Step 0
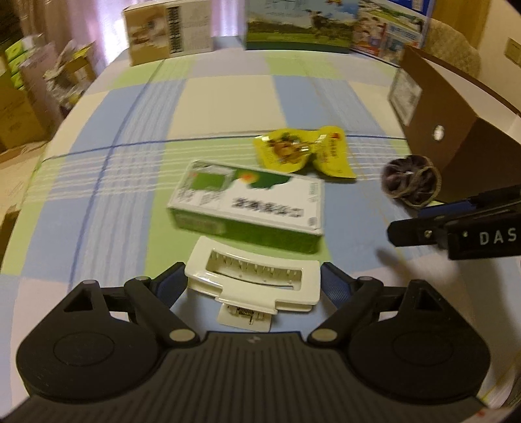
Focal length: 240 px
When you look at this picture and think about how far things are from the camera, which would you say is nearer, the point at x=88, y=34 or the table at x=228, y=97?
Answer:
the table at x=228, y=97
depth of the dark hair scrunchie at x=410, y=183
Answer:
around 20.0 centimeters
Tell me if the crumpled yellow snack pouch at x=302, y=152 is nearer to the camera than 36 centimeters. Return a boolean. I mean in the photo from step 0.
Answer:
true
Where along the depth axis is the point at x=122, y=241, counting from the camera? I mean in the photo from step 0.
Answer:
around 18.7 centimeters
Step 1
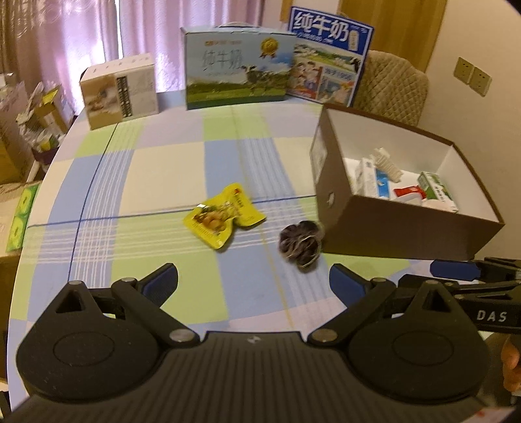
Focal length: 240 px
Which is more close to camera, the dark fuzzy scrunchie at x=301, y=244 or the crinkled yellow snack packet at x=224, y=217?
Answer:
the dark fuzzy scrunchie
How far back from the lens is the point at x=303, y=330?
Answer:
around 25.9 centimeters
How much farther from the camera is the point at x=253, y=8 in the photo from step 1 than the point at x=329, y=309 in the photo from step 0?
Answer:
89.6 centimeters
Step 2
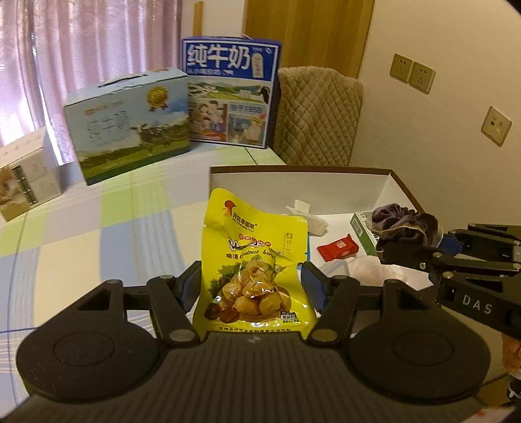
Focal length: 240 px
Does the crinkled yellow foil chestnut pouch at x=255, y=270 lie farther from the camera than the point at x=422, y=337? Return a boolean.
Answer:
true
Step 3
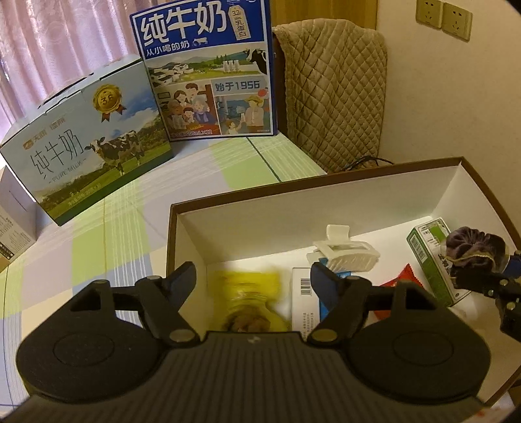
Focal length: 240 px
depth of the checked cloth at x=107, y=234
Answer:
around 33.7 centimeters
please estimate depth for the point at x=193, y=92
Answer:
around 38.5 centimeters
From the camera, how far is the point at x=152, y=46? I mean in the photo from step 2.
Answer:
around 102.9 centimeters
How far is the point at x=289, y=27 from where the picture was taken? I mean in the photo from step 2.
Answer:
around 55.6 centimeters
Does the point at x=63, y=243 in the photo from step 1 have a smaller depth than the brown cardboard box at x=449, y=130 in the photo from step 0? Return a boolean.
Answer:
false
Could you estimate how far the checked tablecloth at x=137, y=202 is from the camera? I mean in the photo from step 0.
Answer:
around 21.2 centimeters
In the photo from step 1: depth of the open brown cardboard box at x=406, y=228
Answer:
around 27.6 centimeters
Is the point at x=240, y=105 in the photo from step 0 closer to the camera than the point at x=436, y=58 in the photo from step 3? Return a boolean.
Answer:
true
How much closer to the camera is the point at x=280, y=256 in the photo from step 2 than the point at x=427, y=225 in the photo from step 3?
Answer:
9.8 centimeters
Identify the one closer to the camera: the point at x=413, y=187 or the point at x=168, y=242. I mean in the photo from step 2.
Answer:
the point at x=168, y=242
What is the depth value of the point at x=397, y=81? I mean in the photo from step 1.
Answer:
around 69.8 centimeters
